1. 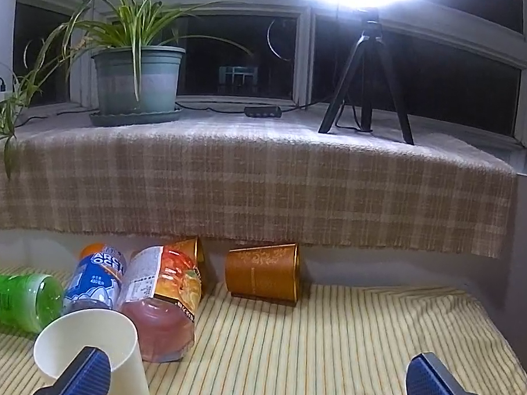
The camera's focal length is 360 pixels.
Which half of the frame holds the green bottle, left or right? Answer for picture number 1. left
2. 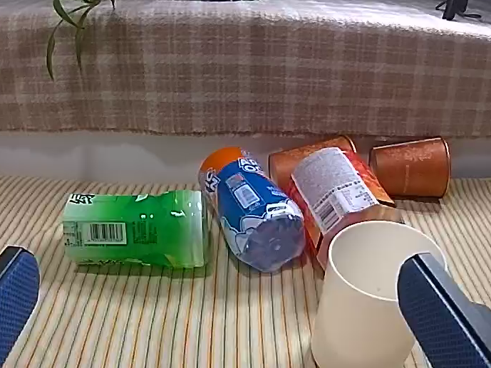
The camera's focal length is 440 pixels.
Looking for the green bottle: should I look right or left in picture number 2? left
